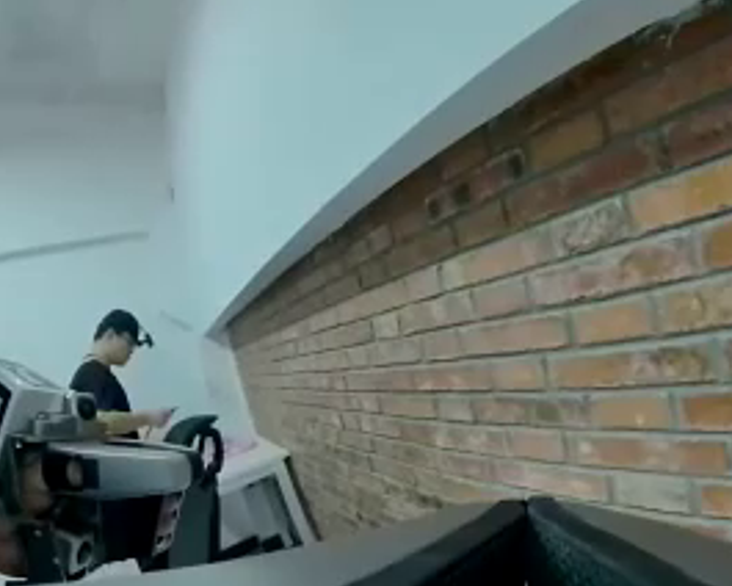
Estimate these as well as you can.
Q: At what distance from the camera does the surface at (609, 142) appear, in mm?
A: approx. 401 mm
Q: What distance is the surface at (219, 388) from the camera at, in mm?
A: approx. 2819 mm
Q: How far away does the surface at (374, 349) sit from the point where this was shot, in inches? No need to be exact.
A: approx. 39 in
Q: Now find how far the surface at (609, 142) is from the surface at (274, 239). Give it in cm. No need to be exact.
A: approx. 79 cm
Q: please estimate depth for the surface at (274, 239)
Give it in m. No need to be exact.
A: approx. 1.03 m
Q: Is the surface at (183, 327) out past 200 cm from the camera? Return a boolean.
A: true
